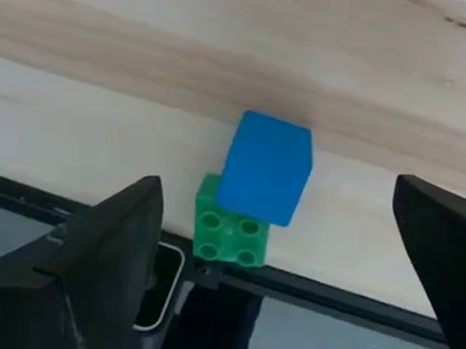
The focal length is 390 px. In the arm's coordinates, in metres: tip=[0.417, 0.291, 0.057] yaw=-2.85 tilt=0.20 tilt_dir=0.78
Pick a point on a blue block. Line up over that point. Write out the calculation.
Blue block: pixel (267, 169)
Going straight down, the gripper lands at: (303, 111)
Offset right in the picture: about -0.009 m
Offset up in the picture: about -0.011 m
Picture right, in the arm's axes = (cos(yaw), sin(yaw)) = (cos(-2.85), sin(-2.85)) = (-0.958, -0.287)
Picture up, in the arm's axes = (-sin(yaw), cos(yaw)) = (0.287, -0.958)
Move = offset right * picture right + offset up * picture up = -0.009 * (-0.958, -0.287) + (-0.011) * (0.287, -0.958) = (0.005, 0.013) m
Target = tip + move = (0.417, 0.291) + (0.005, 0.013) = (0.422, 0.304) m
Length of the move = sqrt(0.005^2 + 0.013^2) = 0.014 m
Lined up before moving (within 0.02 m)? 0.014 < 0.02, so yes
